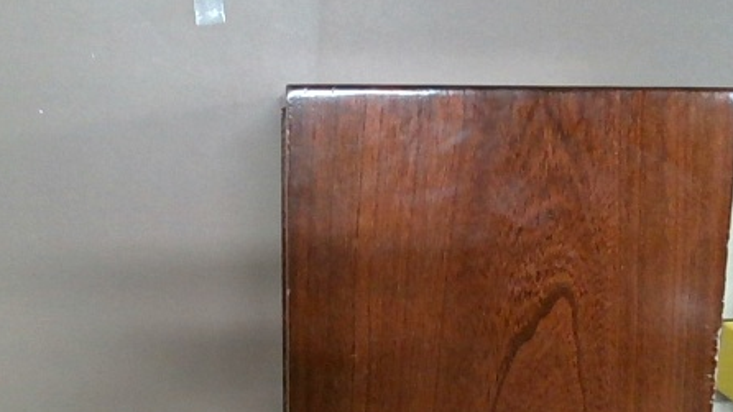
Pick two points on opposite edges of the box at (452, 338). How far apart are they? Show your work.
Physical size ≈ 25.4 cm
Opposite edges: (285, 338), (717, 338)
Size in pixels = 717 - 285 = 432 px
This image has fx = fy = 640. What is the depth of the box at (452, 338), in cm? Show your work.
Depth = focal length × physical size / size in pixels = 640 × 25.4 / 432 = 37.6 cm
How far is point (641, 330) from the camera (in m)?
0.368
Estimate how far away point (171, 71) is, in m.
0.532
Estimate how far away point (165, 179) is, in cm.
54.4
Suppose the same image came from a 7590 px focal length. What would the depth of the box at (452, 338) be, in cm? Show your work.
Depth = focal length × physical size / size in pixels = 7590 × 25.4 / 432 = 446.3 cm
